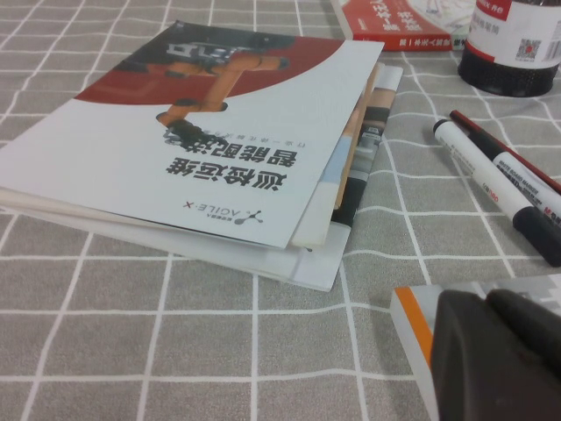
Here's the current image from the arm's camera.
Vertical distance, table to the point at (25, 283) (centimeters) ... 0
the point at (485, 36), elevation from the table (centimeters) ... 4
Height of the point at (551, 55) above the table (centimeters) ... 3
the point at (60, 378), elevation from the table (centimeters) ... 0
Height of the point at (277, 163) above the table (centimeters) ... 2
